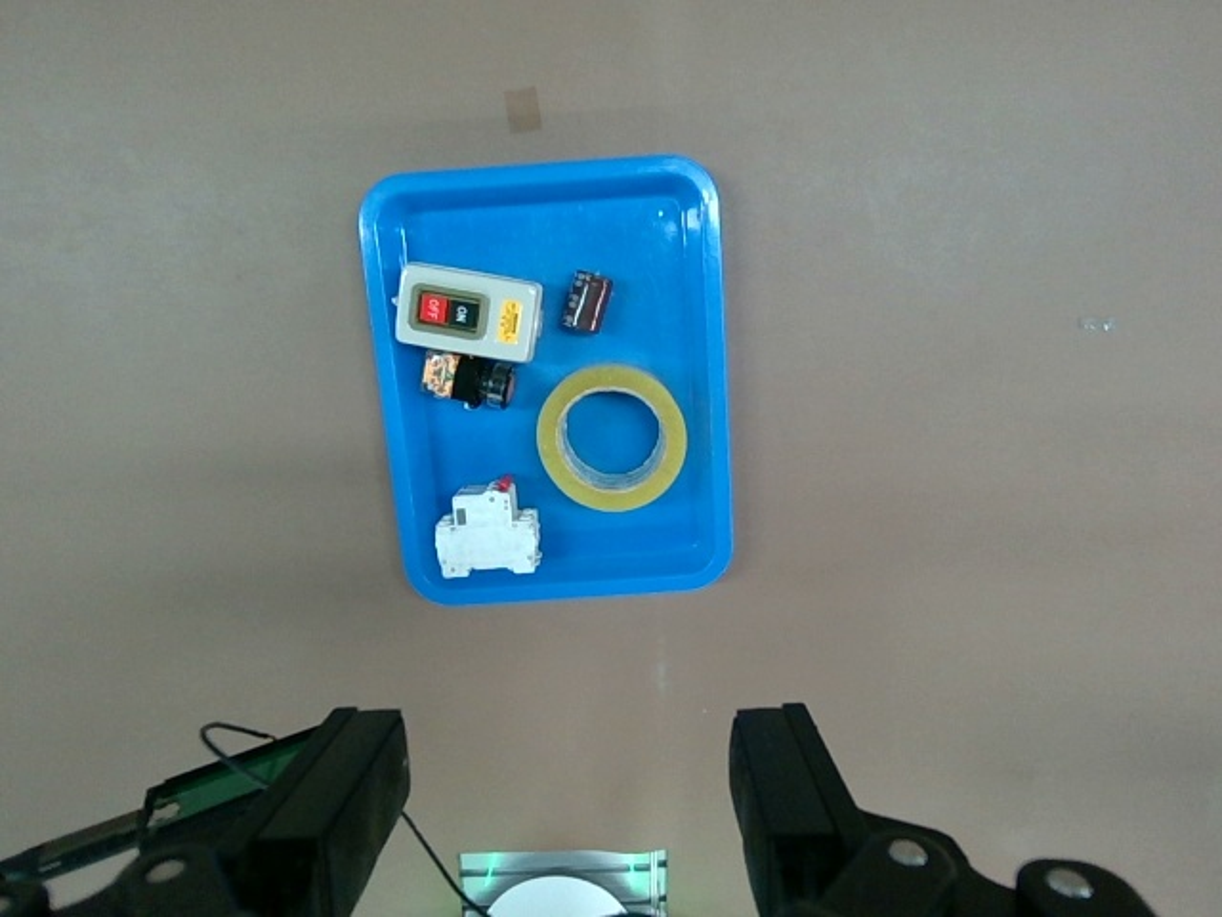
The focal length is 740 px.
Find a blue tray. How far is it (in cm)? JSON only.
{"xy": [554, 581], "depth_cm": 60.0}
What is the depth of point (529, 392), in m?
0.59
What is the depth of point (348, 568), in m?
0.62
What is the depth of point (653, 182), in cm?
54.4
